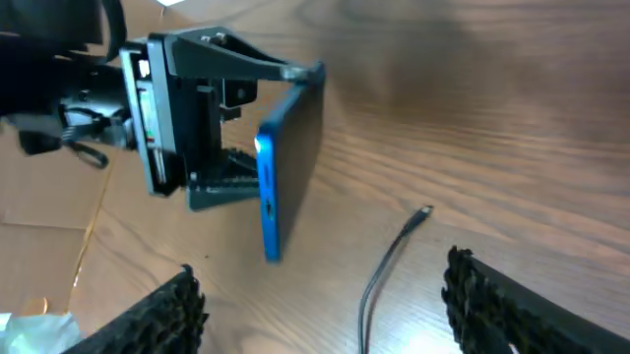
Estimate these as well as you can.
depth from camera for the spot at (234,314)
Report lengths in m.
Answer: The spot at (234,314) lies at roughly 0.425 meters from the camera.
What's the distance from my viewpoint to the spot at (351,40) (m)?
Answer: From the viewpoint of this photo, the spot at (351,40) is 0.404 meters away.
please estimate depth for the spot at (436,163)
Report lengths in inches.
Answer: The z-distance from the camera to the spot at (436,163) is 12.0 inches.
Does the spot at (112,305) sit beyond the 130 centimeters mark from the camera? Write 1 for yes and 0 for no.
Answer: 0
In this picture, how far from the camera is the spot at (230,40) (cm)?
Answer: The spot at (230,40) has a depth from the camera of 20.0 centimeters.
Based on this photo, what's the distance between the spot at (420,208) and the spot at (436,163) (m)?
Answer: The 3D distance between the spot at (420,208) and the spot at (436,163) comes to 0.046 meters.
